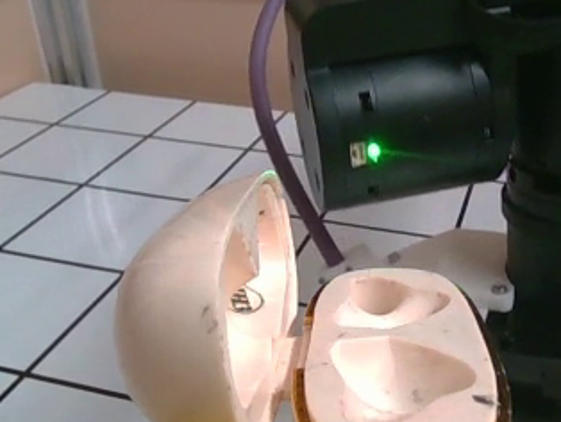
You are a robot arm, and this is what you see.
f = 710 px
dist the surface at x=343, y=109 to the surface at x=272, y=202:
10.1 centimeters
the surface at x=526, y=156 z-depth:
23.0 centimeters
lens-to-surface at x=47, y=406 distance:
37.5 centimeters
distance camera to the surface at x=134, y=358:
7.9 centimeters
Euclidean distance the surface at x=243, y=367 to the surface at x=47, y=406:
32.2 centimeters
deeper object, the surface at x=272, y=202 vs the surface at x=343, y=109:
the surface at x=343, y=109
